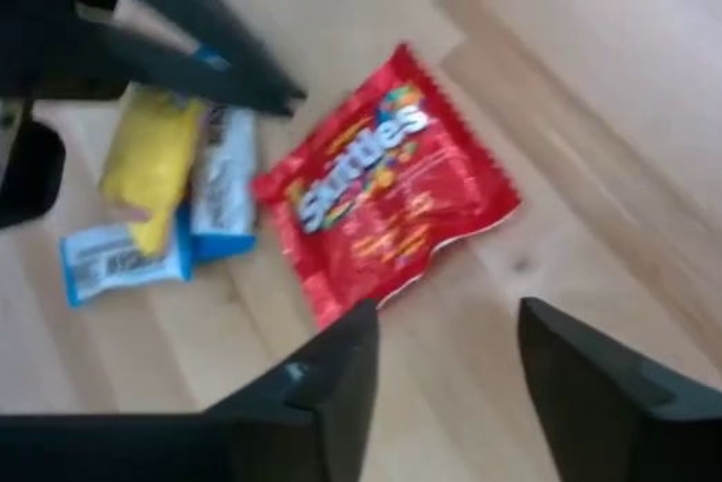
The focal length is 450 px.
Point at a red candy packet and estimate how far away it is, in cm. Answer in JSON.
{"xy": [385, 188], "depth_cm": 15.3}
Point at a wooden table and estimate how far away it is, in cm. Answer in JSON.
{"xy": [695, 166], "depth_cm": 12.4}
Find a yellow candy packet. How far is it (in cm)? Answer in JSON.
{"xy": [149, 166], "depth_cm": 16.7}
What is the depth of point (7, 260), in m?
0.25
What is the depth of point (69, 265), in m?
0.21
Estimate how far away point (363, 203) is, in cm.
15.6
